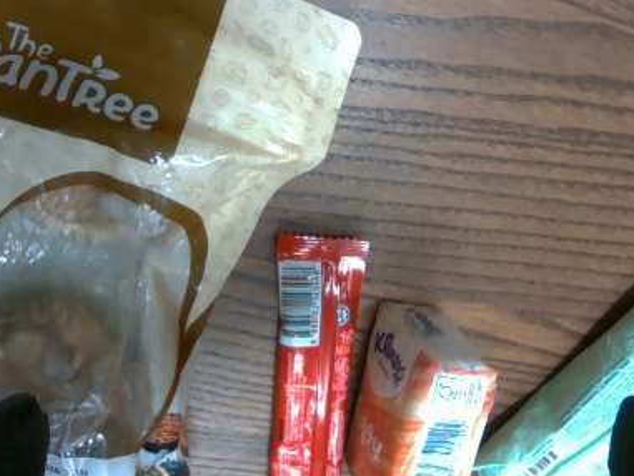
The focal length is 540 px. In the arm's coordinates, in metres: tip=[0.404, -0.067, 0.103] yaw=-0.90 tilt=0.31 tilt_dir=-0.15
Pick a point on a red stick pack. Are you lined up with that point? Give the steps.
Red stick pack: pixel (318, 260)
Going straight down, the gripper lands at: (251, 255)
Gap right in the picture ≈ 0.022 m
Gap up in the picture ≈ -0.001 m
Picture right, in the arm's axes = (cos(yaw), sin(yaw)) = (cos(-0.90), sin(-0.90)) = (0.622, -0.783)
Picture up, in the arm's axes = (-sin(yaw), cos(yaw)) = (0.783, 0.622)
Move = gap right × picture right + gap up × picture up = 0.022 × (0.622, -0.783) + (-0.001) × (0.783, 0.622) = (0.013, -0.018) m
Target = tip + move = (0.404, -0.067) + (0.013, -0.018) = (0.417, -0.085) m
Distance to move = √(0.013² + (-0.018)²) = 0.022 m
Lined up (within 0.02 m)? 0.022 ≥ 0.02, so no
